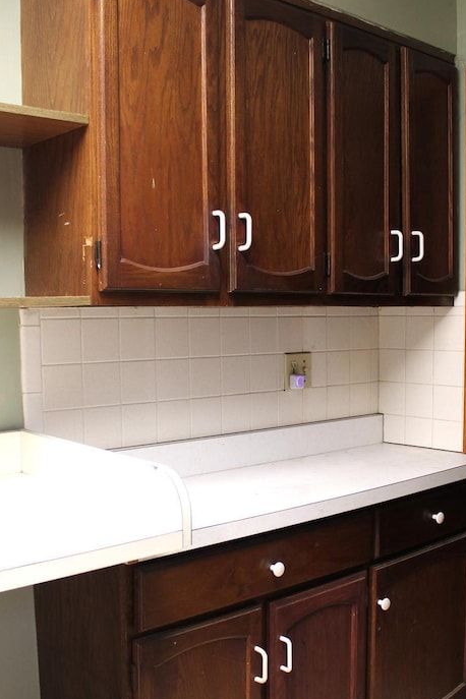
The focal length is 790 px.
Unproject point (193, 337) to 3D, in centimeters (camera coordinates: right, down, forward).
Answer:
(-11, -3, 230)

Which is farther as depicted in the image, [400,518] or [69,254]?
[400,518]

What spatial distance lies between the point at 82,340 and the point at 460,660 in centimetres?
152

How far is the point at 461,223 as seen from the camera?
8.37ft

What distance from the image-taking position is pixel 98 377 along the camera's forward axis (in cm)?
209

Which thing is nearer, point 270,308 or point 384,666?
point 384,666

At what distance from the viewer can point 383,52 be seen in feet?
7.61

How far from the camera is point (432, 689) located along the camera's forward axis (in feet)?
7.55

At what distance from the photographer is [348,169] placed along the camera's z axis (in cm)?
223

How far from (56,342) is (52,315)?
2.7 inches

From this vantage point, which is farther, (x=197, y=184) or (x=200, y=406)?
(x=200, y=406)

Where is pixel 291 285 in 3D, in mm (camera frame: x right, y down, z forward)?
(152, -166, 2076)

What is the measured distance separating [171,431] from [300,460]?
46cm

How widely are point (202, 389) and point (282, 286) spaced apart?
444mm

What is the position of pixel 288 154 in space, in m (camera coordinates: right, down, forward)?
(0.14, -0.50, 2.07)

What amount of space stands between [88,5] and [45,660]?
1.54 metres

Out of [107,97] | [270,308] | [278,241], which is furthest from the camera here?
[270,308]

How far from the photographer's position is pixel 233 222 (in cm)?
194

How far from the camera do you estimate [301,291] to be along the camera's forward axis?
6.91 ft

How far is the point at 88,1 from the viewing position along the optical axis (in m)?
1.71

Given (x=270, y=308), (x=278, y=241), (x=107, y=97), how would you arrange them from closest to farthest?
(x=107, y=97), (x=278, y=241), (x=270, y=308)

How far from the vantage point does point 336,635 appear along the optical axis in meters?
2.00

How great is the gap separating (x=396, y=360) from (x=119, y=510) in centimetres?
154
